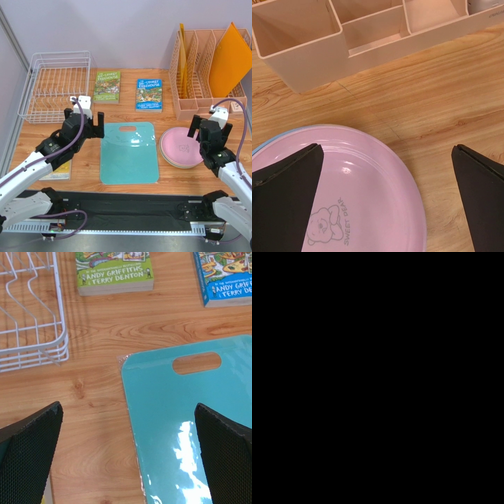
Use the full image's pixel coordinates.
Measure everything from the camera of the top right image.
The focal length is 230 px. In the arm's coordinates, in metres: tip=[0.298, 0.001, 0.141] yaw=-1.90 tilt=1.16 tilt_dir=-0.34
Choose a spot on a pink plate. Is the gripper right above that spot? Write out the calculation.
Pink plate: pixel (376, 178)
Where the gripper would land: (385, 166)
Gap right in the image ≈ -0.011 m
Gap up in the image ≈ -0.012 m
Image right, in the arm's axes = (cos(yaw), sin(yaw)) = (cos(-1.90), sin(-1.90)) = (-0.323, -0.946)
Image up, in the arm's axes = (-sin(yaw), cos(yaw)) = (0.946, -0.323)
Move = gap right × image right + gap up × image up = -0.011 × (-0.323, -0.946) + (-0.012) × (0.946, -0.323) = (-0.008, 0.014) m
Target = tip + move = (0.298, 0.001) + (-0.008, 0.014) = (0.290, 0.015) m
Distance to move = √((-0.008)² + 0.014²) = 0.016 m
Lined up (within 0.02 m)? 0.016 < 0.02, so yes
